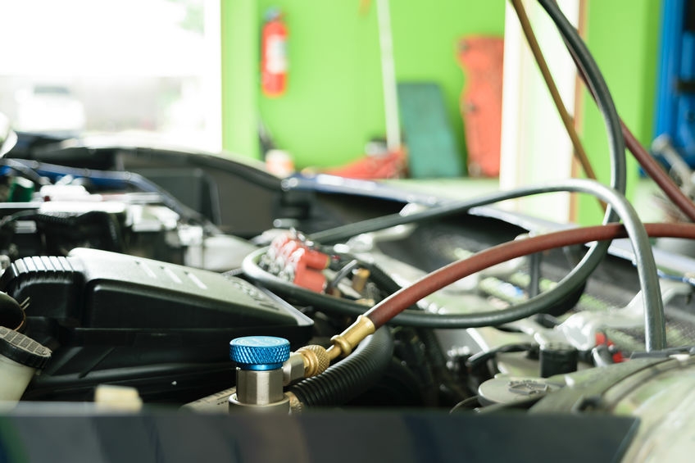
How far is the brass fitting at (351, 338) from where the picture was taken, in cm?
about 56 cm
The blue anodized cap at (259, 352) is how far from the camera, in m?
about 0.49 m
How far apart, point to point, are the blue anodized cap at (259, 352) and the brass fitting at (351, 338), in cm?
about 7 cm
